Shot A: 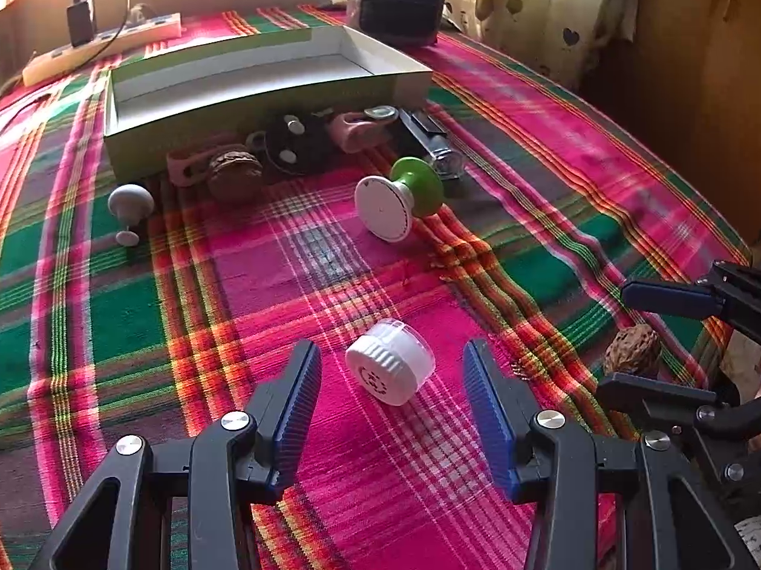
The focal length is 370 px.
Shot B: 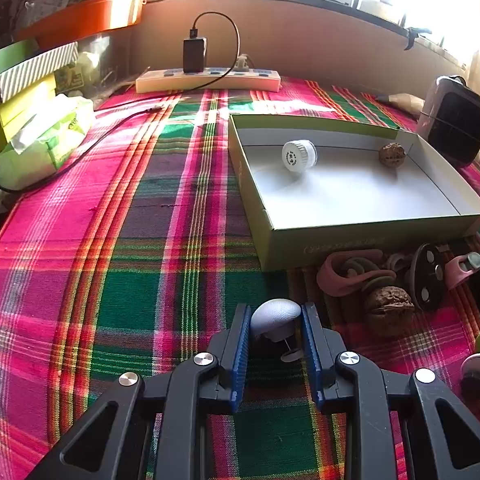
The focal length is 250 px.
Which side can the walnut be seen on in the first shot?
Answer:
right
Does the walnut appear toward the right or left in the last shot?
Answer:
right
